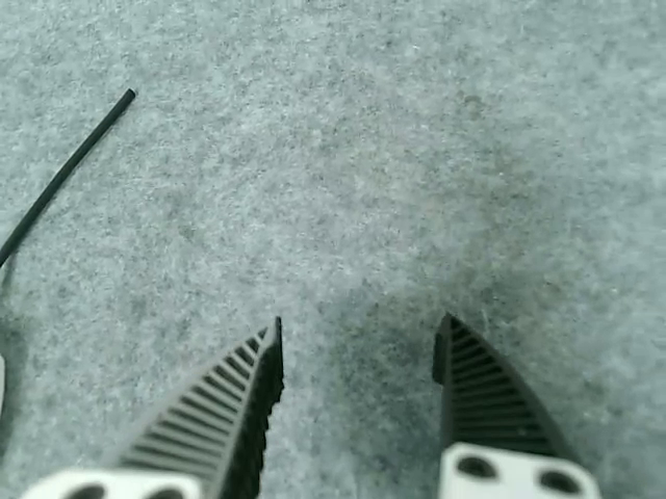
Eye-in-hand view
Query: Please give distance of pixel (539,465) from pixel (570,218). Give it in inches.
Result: ~5.0 in
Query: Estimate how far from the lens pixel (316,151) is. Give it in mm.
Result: ~203 mm
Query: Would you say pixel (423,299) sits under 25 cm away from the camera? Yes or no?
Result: yes
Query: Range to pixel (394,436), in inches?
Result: ~6.2 in
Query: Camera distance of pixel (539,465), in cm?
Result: ~7.3 cm
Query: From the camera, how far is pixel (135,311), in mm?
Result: ~187 mm
